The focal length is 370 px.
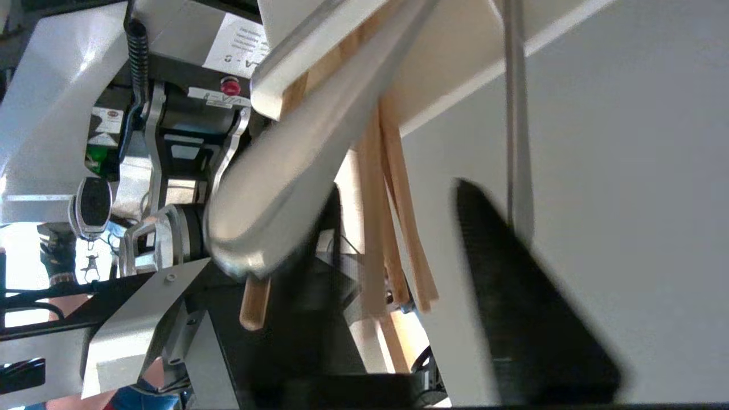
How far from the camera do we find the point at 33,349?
297 mm

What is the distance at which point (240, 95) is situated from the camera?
1.830ft

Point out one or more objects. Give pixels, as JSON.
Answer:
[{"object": "wooden chopsticks", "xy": [388, 228]}, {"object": "grey metal spoon", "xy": [285, 188]}]

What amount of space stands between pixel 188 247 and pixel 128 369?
0.135 metres

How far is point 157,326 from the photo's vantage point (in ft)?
1.119

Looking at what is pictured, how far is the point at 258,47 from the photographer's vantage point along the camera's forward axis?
0.481 m

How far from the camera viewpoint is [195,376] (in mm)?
410

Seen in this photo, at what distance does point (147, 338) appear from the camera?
13.53 inches

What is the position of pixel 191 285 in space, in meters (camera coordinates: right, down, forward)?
(-0.175, 0.074, 0.371)

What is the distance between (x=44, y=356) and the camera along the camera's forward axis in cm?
30.8

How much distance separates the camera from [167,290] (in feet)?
1.170

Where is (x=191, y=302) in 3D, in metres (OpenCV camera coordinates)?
(-0.173, 0.091, 0.368)
